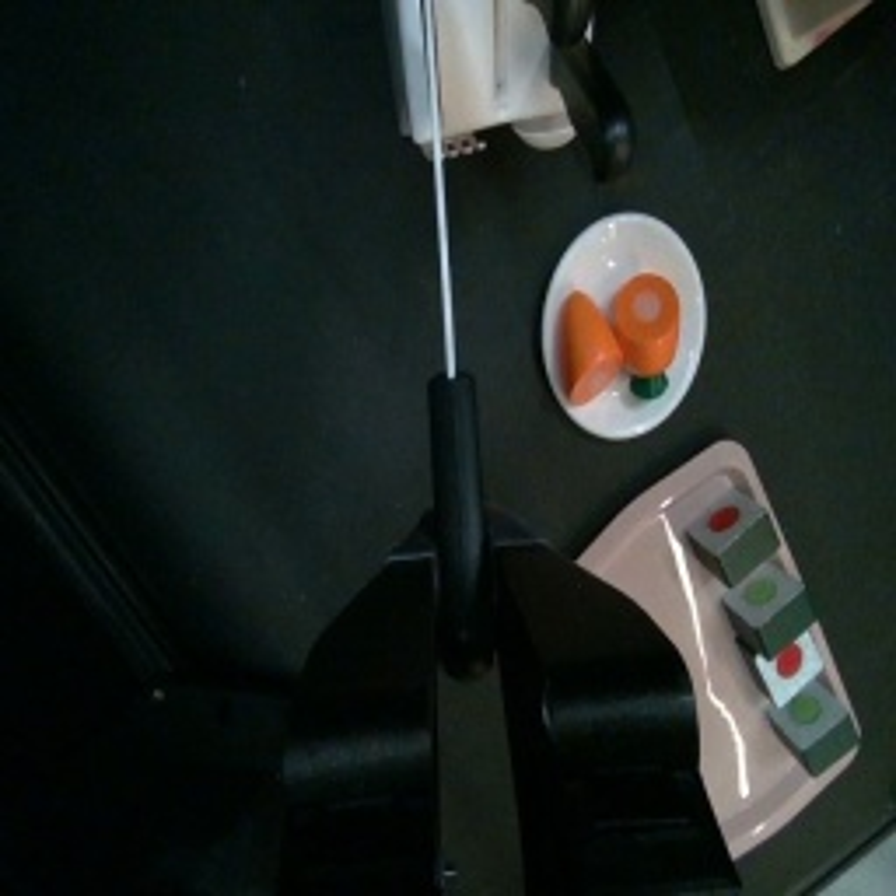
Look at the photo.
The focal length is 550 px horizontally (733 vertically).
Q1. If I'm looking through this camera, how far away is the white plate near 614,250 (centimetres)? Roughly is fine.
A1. about 31 centimetres

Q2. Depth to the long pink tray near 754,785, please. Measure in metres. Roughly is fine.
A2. about 0.38 metres

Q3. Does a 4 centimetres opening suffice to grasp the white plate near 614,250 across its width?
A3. no

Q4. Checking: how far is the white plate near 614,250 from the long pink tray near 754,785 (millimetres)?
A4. about 299 millimetres

